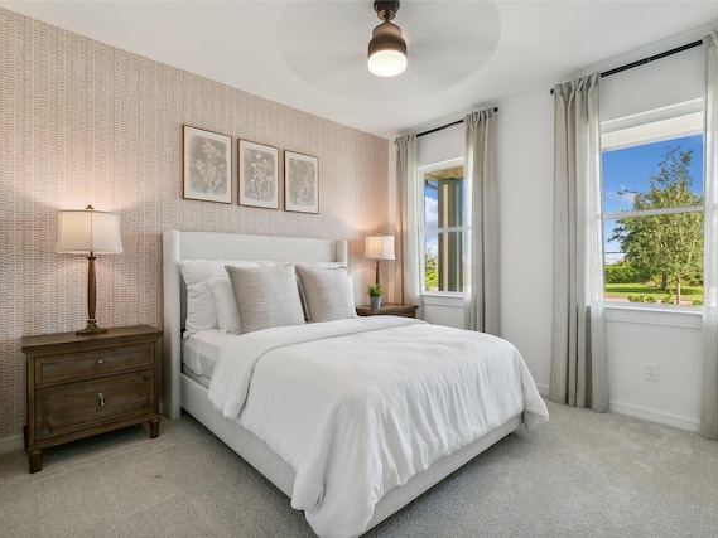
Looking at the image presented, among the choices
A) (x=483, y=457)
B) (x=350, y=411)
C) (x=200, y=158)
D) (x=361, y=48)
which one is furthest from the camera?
(x=200, y=158)

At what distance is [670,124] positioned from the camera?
275cm

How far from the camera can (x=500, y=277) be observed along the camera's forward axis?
3.62m

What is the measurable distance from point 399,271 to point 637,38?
9.62 feet

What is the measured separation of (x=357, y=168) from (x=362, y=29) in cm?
201

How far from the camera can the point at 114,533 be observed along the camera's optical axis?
1656mm

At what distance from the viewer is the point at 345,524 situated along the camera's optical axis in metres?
1.39

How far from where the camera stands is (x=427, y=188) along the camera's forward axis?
4.50 m

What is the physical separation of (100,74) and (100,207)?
92cm

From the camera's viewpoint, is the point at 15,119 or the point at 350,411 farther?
the point at 15,119

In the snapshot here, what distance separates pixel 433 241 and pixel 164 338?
288 centimetres

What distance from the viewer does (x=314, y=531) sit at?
1.49 metres

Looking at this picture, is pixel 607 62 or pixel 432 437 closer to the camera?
pixel 432 437

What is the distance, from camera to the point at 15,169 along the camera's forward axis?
8.14 ft

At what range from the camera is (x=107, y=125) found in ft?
9.22

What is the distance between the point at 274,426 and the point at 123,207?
2060mm

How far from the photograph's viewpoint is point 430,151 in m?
4.30

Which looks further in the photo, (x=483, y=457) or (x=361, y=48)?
(x=361, y=48)

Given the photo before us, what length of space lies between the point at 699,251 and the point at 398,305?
259 cm

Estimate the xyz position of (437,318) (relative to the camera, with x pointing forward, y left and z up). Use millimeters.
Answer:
(4244, -870, -543)

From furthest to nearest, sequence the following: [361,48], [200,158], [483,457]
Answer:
[200,158], [361,48], [483,457]

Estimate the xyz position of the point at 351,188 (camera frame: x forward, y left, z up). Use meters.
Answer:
(4.37, 0.08, 0.91)

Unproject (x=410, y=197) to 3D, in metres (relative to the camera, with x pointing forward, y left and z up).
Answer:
(4.42, -0.60, 0.82)
